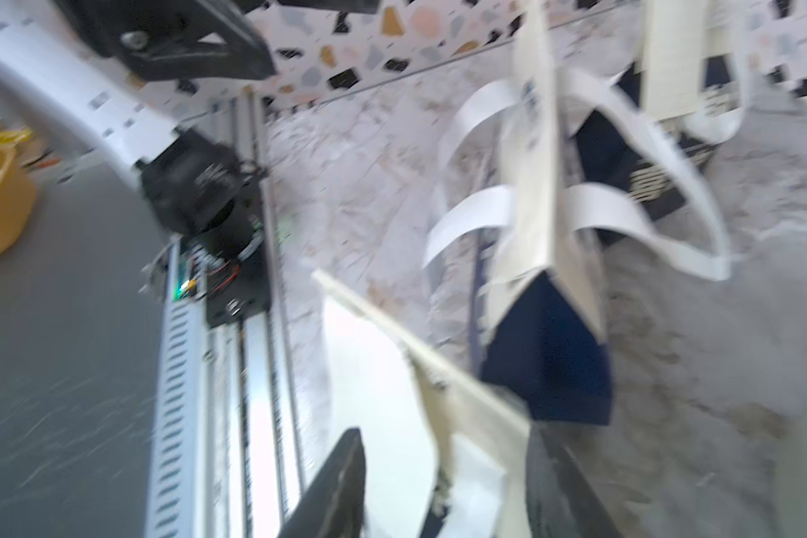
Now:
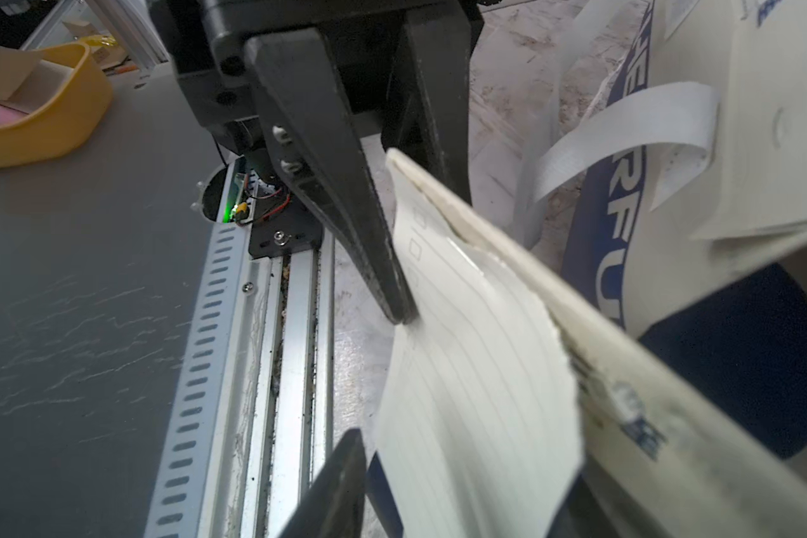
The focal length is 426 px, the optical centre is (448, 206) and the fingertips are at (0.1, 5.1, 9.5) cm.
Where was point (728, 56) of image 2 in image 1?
[519, 171]
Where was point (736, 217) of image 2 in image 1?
[513, 273]
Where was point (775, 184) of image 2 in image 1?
[523, 253]
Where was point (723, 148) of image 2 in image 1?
[516, 231]
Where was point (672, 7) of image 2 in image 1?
[505, 123]
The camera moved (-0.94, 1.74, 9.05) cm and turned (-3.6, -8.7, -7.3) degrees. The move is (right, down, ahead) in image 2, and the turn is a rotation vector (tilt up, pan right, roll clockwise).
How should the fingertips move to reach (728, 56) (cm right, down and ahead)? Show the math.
Same point in image 1: (519, 171)
Lens distortion: small
Corrected for the turn = (519, 171) rotated by (3.6, 8.7, 7.3) degrees = (594, 156)
Shift in x = 594 - 728 = -134 px
Pixels from centre = 594 - 448 = 146 px
Depth = (focal length · move right - pixels from centre · move ahead) / shift = (426 · (-0.94) - 146 · 9.05) / (-134) = (-400.44 - 1321.3) / (-134) = -1721.74 / (-134) = 12.8 cm
Right of the camera ≈ 8.4 cm
Down from the camera ≈ -4.2 cm
Offset = (right, down, depth) - fingertips = (8.4, -4.2, 12.8) - (0.1, 5.1, 9.5) = (8.3, -9.3, 3.3) cm
Between the fingers? no
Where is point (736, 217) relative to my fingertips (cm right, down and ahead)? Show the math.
Same point in image 1: (513, 273)
Lens distortion: small
Corrected for the turn = (513, 273) rotated by (3.6, 8.7, 7.3) degrees = (573, 260)
Shift in x = 573 - 736 = -163 px
Pixels from centre = 573 - 448 = 125 px
Depth = (focal length · move right - pixels from centre · move ahead) / shift = (426 · (-0.94) - 125 · 9.05) / (-163) = (-400.44 - 1131.25) / (-163) = -1531.69 / (-163) = 9.4 cm
Right of the camera = (x - centre x) · depth / focal length = (736 - 448) · 9.4 / 426 = 6.4 cm
Down from the camera = (y - centre y) · depth / focal length = (217 - 206) · 9.4 / 426 = 0.2 cm
Offset = (right, down, depth) - fingertips = (6.4, 0.2, 9.4) - (0.1, 5.1, 9.5) = (6.3, -4.9, -0.1) cm
Between the fingers? no
